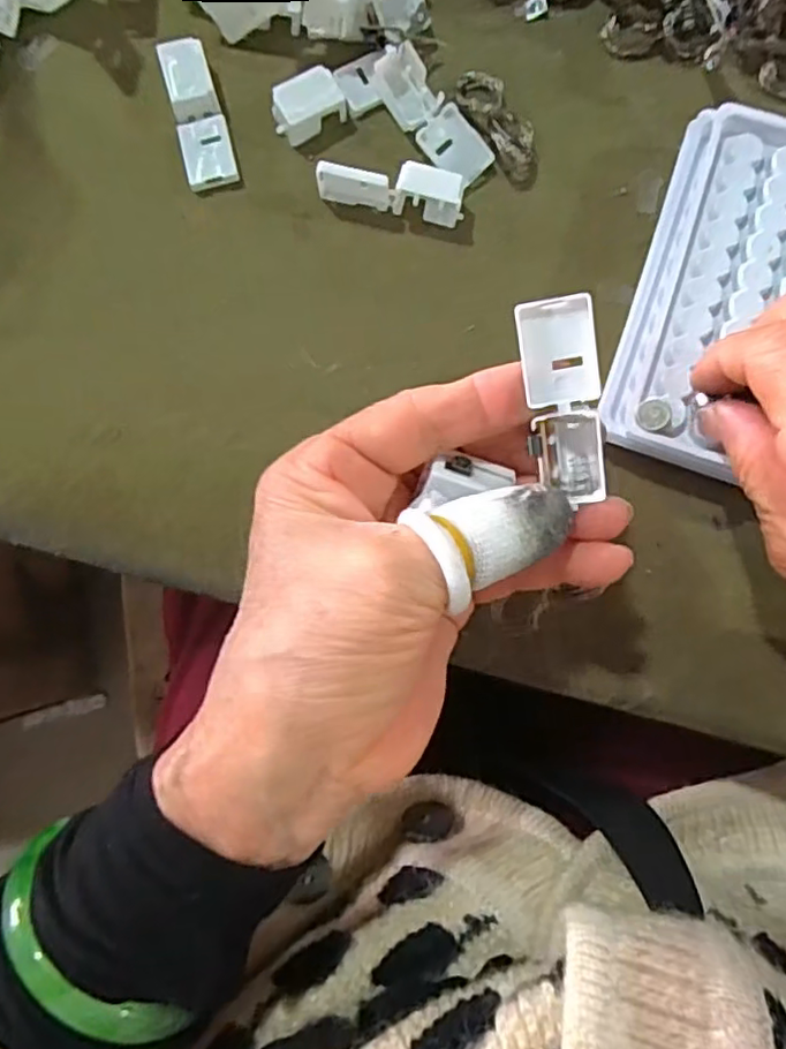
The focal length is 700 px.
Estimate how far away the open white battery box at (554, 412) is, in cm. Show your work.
Opposite edges: (552, 298), (578, 507)
Actual span ≈ 5.7 cm
Span in the image = √((578 − 552)² + (507 − 298)²) = 211 px
Distance from the camera = focal length × actual span / span in the image = 700 × 5.7 / 211 = 18.9 cm
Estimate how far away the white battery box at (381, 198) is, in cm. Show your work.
Opposite edges: (315, 169), (462, 202)
Actual span ≈ 5.7 cm
Span in the image = √((462 − 315)² + (202 − 169)²) = 151 px
Distance from the camera = focal length × actual span / span in the image = 700 × 5.7 / 151 = 26.4 cm
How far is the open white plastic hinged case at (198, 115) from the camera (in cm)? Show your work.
Opposite edges: (180, 38), (217, 188)
Actual span ≈ 6.0 cm
Span in the image = √((217 − 180)² + (188 − 38)²) = 154 px
Distance from the camera = focal length × actual span / span in the image = 700 × 6.0 / 154 = 27.3 cm
